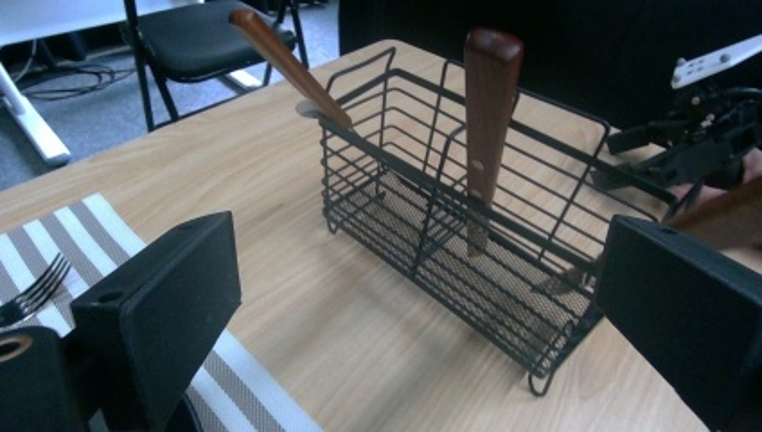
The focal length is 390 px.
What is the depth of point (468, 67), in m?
0.122
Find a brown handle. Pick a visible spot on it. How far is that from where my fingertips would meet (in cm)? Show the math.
Where the fingertips would meet: pixel (414, 242), depth ≈ 11.4 cm
Brown handle: pixel (489, 108), depth ≈ 13.2 cm
Forward = object depth − fingertip depth = 13.2 − 11.4 = 1.8 cm
Right of the fingertips ≈ 2.7 cm
Down from the fingertips ≈ -4.4 cm
Straight-line distance = √(forward² + right² + down²) = √(1.8² + 2.7² + (-4.4)²) = 5.5 cm
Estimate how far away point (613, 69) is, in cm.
113.6
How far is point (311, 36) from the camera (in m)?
2.174
